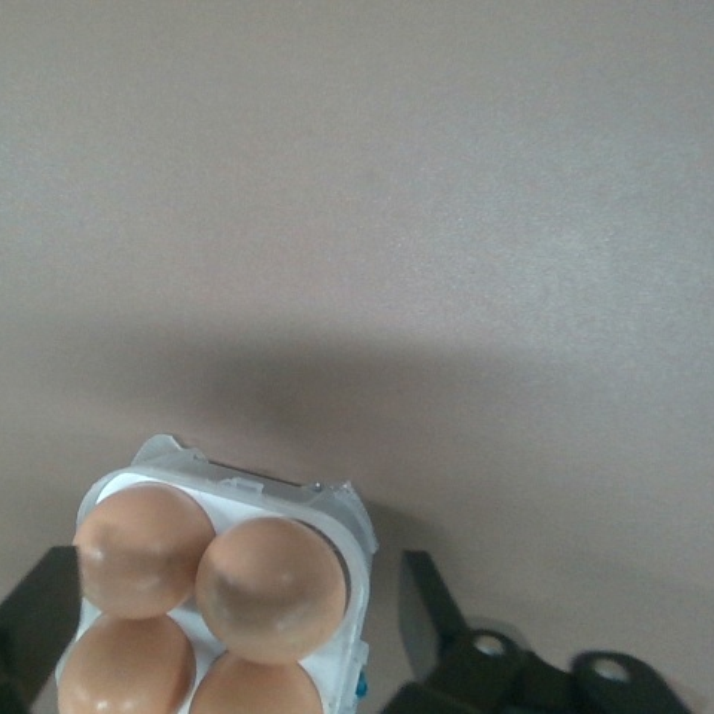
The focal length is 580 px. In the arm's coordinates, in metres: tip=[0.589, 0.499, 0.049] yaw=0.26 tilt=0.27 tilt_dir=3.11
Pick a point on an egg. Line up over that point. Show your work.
Egg: pixel (268, 589)
Spot straight below the gripper: (245, 568)
Gap right in the picture ≈ 0.007 m
Gap up in the picture ≈ -0.004 m
Picture right, in the arm's axes = (cos(yaw), sin(yaw)) = (cos(0.26), sin(0.26)) = (0.966, 0.257)
Picture up, in the arm's axes = (-sin(yaw), cos(yaw)) = (-0.257, 0.966)
Move = gap right × picture right + gap up × picture up = 0.007 × (0.966, 0.257) + (-0.004) × (-0.257, 0.966) = (0.008, -0.002) m
Goal = tip + move = (0.589, 0.499) + (0.008, -0.002) = (0.597, 0.497) m
Length of the move = √(0.008² + (-0.002)²) = 0.008 m
Lined up to begin with (within 0.02 m)? 0.008 < 0.02, so yes
